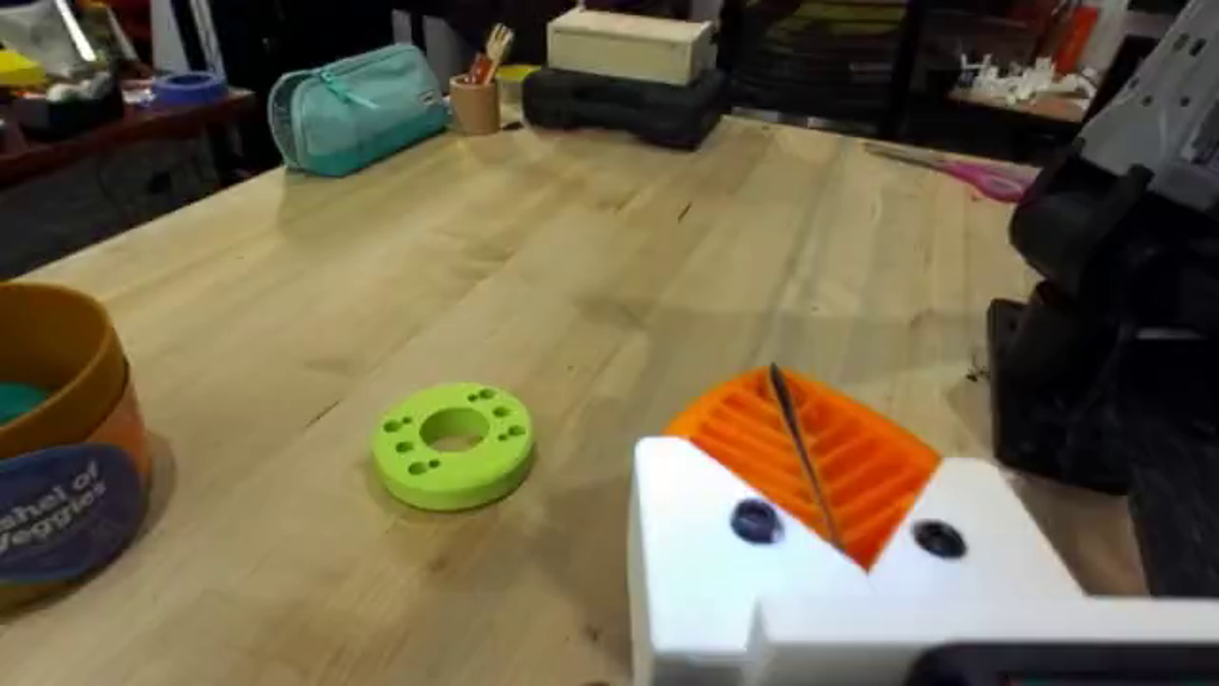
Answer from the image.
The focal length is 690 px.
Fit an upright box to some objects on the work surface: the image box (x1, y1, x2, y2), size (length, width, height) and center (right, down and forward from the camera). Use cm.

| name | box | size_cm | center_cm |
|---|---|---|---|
| green plastic ring | [371, 383, 533, 511] | [8.6, 8.1, 2.1] | [-8.7, 6.1, 39.1] |

